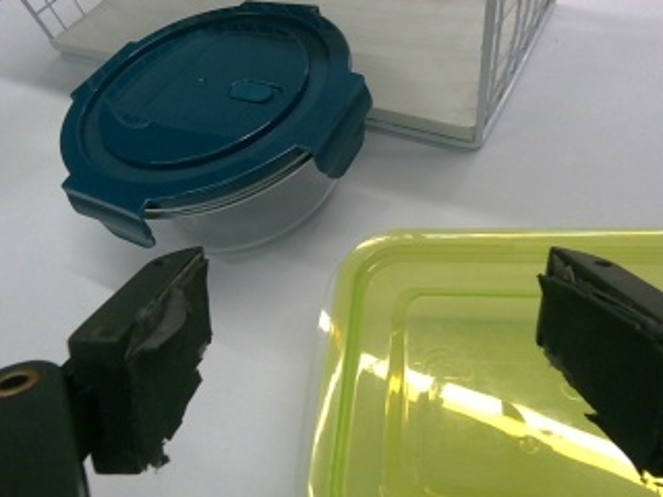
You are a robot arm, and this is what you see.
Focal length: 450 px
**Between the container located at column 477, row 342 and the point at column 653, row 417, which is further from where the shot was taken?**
the container located at column 477, row 342

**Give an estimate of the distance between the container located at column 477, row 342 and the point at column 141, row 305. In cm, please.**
15.5 cm

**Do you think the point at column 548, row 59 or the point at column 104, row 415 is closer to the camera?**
the point at column 104, row 415

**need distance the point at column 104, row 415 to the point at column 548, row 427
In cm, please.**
16.2 cm

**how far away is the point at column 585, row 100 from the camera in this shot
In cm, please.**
25.8 cm

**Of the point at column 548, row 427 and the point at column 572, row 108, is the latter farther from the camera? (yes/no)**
yes

